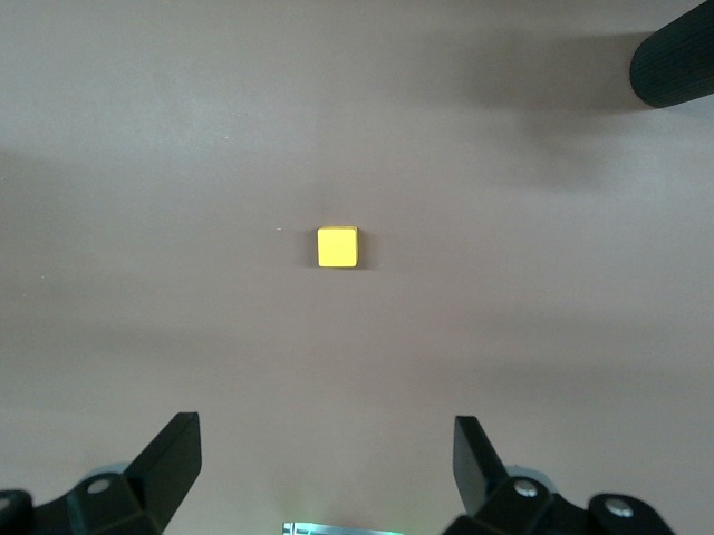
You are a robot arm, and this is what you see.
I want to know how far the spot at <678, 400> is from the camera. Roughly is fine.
around 0.63 metres
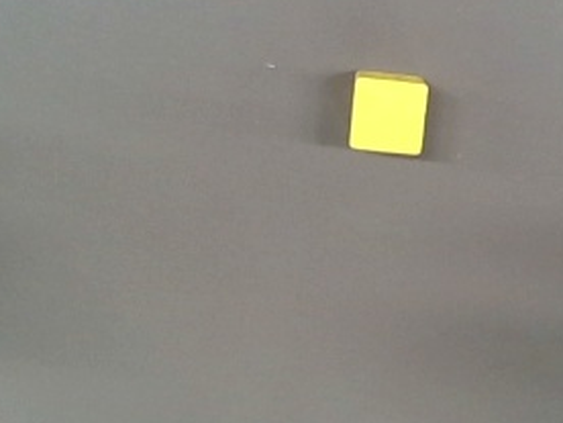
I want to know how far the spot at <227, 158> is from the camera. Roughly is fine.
around 0.60 metres
